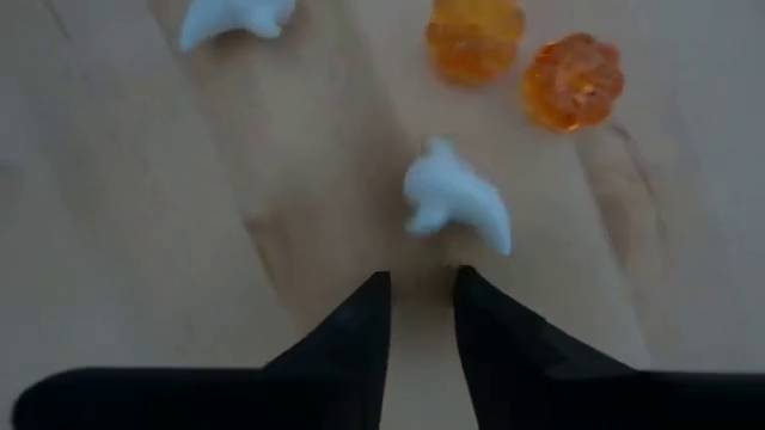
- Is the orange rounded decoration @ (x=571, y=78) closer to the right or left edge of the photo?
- Right.
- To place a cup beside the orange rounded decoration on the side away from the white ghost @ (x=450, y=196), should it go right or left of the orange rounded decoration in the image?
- Right.
